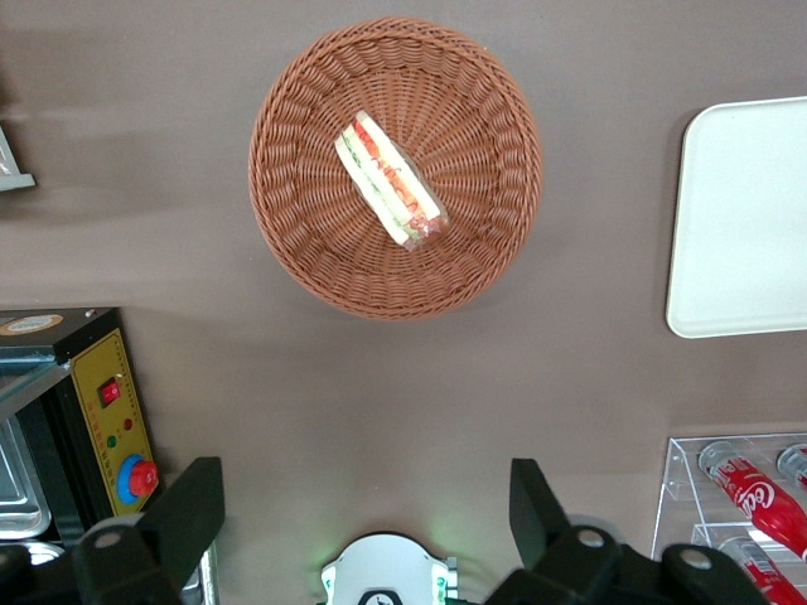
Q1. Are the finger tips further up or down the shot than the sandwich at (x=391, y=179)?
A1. Down

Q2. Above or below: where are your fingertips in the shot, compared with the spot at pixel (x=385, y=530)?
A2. Above

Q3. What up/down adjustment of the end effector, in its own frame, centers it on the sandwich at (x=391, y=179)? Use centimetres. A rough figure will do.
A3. Up by 12 centimetres

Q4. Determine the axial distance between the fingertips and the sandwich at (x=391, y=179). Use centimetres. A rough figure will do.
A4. Around 31 centimetres

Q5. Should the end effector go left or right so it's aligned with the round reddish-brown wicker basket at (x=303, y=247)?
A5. Left

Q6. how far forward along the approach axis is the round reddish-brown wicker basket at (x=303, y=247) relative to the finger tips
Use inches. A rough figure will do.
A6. Around 15 inches

